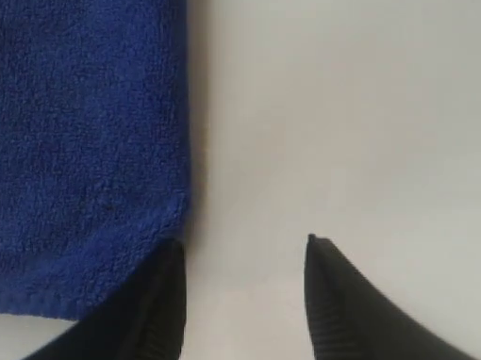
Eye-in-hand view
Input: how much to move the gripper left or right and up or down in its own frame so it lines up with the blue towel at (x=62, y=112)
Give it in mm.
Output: The gripper should go 63 millimetres to the left and 26 millimetres up.
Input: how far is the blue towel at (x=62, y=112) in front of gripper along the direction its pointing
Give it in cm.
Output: The blue towel at (x=62, y=112) is 5.6 centimetres ahead.
